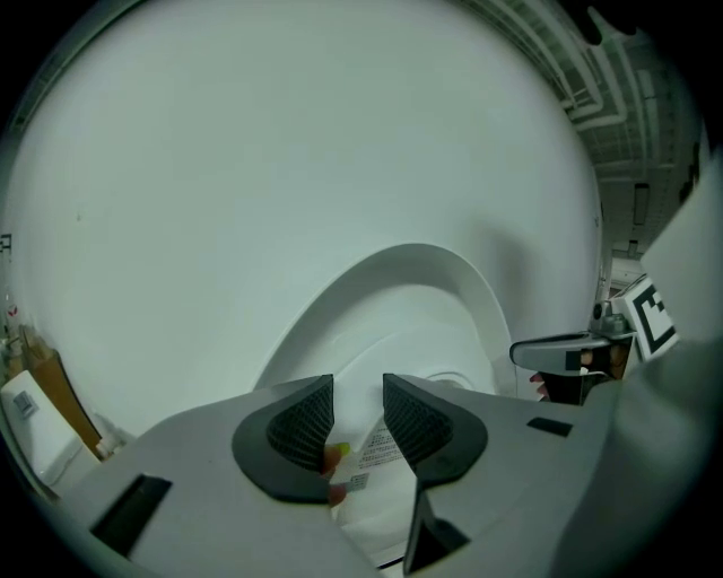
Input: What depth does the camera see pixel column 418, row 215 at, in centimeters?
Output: 23.3 cm
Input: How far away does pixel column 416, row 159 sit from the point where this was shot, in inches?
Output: 8.7 in
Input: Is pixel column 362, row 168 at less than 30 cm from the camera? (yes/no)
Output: yes
